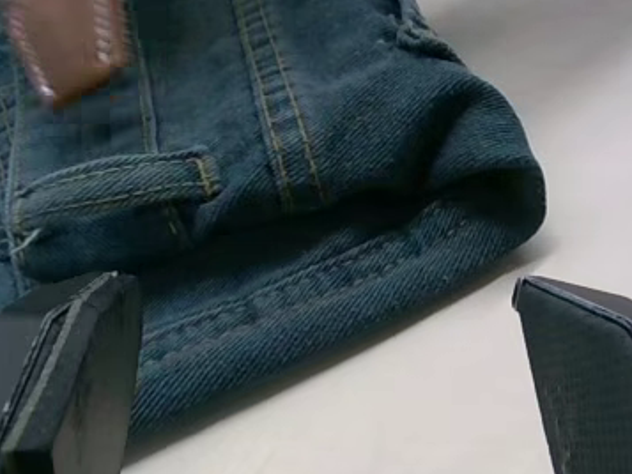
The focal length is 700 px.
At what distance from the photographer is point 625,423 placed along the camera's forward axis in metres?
0.07

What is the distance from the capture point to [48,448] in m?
0.05

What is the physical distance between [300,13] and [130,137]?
58 millimetres

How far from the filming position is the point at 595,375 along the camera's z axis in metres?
0.08

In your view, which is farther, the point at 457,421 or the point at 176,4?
the point at 176,4

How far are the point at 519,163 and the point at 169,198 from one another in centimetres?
7.8

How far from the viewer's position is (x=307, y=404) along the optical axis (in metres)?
0.14

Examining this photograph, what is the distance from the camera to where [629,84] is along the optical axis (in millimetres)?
209

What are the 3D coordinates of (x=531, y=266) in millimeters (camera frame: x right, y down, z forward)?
(49, 7, 162)

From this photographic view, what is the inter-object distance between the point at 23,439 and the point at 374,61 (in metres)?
0.14

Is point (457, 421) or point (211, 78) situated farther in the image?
point (211, 78)

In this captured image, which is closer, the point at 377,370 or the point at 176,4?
the point at 377,370

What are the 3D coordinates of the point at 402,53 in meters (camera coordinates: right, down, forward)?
(0.020, -0.044, 0.173)

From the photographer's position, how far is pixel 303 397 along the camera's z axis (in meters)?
0.15

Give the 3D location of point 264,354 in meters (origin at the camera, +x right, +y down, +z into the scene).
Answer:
(-0.011, 0.025, 0.149)

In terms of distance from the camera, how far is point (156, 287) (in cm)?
16.6

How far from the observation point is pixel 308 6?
0.650 ft

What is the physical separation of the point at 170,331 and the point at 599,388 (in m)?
0.10

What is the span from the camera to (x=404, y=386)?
0.475 feet

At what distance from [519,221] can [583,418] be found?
0.280ft

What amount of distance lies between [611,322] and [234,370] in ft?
0.29
